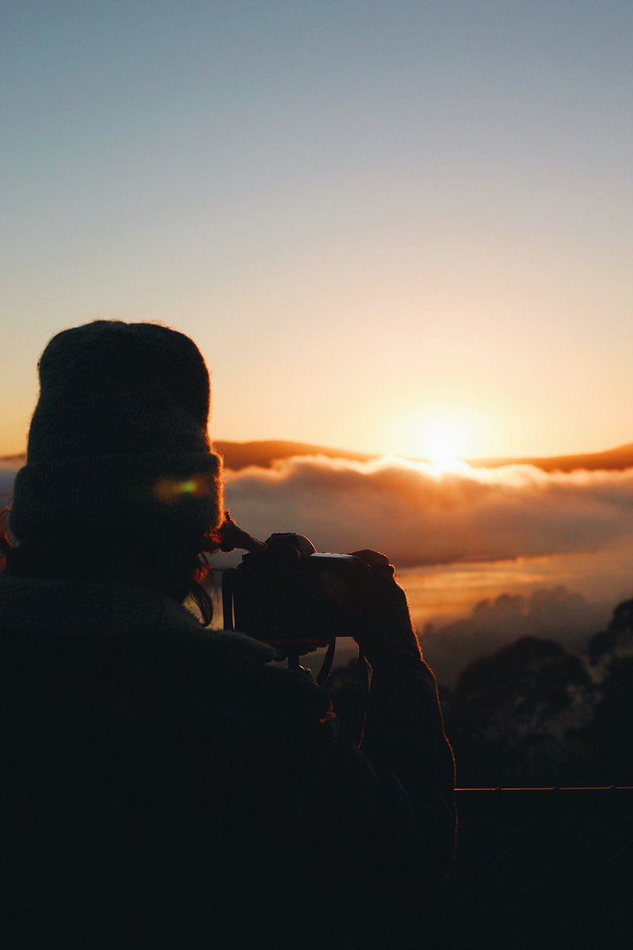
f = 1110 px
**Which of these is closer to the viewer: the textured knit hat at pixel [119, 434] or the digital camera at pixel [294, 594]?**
textured knit hat

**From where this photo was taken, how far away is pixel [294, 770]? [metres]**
0.979

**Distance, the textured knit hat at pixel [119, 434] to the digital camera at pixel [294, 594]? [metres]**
0.309

